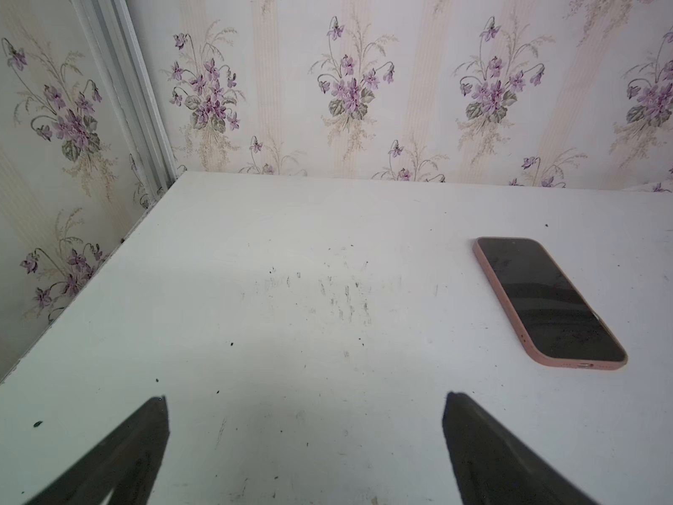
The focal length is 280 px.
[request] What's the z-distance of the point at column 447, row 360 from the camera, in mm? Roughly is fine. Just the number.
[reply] 252
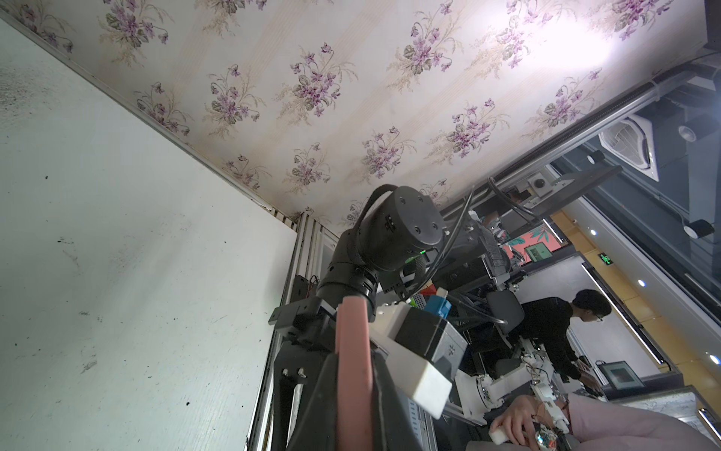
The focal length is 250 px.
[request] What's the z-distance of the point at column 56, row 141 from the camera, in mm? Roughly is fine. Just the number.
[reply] 399
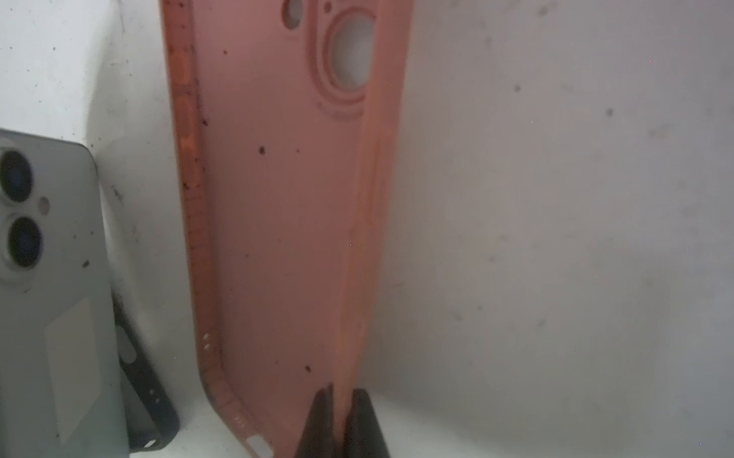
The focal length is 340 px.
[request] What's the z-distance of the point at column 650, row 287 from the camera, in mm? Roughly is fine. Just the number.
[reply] 70
